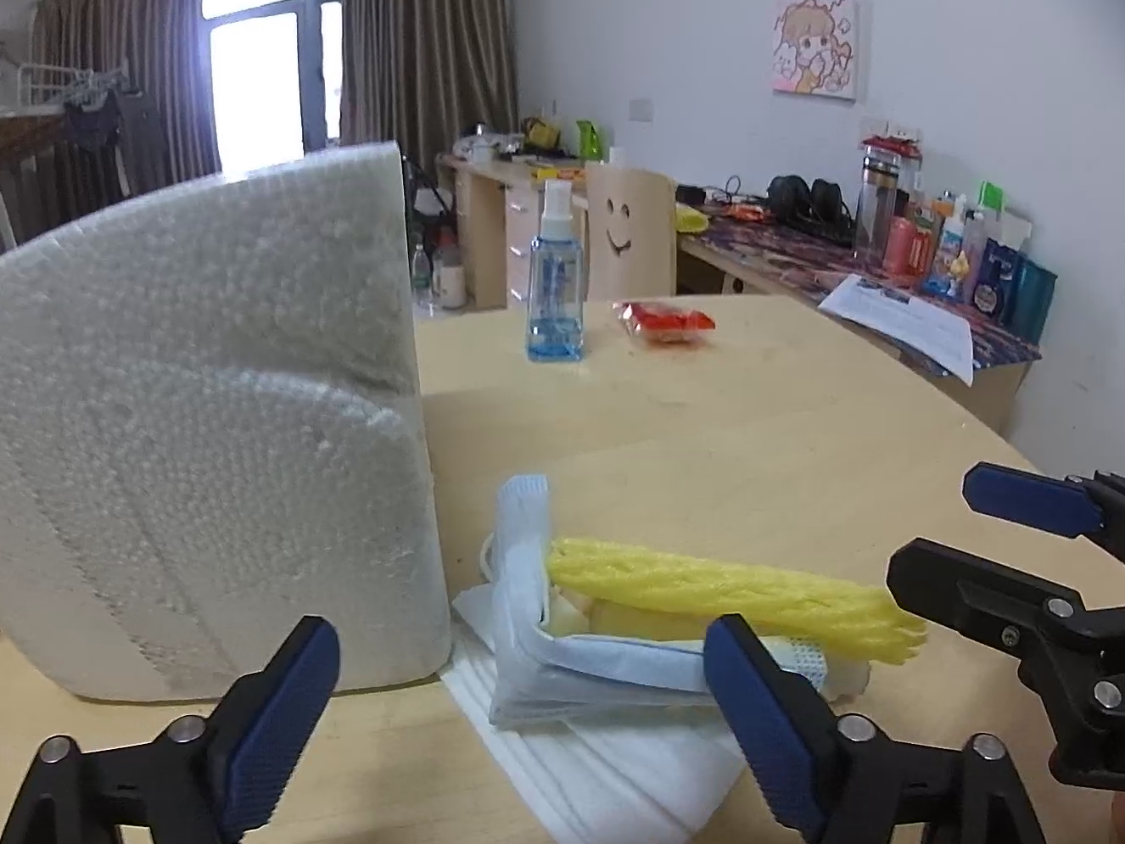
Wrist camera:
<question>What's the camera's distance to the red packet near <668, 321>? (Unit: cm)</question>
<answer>Estimated at 38.4 cm.</answer>
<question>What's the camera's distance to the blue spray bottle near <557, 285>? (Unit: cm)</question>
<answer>Estimated at 33.8 cm.</answer>
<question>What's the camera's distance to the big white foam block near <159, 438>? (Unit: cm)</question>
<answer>Estimated at 9.3 cm.</answer>
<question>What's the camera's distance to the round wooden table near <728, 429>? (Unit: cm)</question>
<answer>Estimated at 30.1 cm.</answer>
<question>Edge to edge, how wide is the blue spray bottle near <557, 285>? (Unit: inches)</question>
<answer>Roughly 1.5 in.</answer>
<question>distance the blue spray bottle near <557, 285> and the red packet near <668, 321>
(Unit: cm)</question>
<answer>They're about 10.1 cm apart.</answer>
